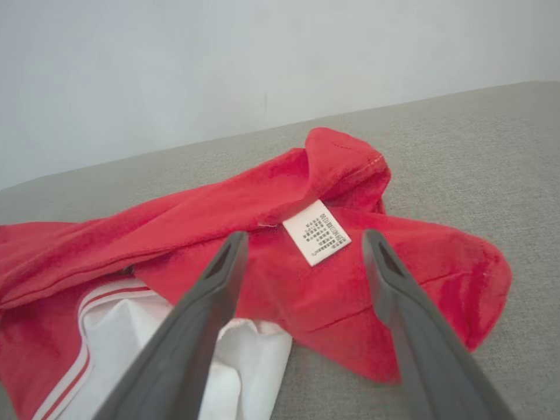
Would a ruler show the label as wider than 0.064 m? Nope.
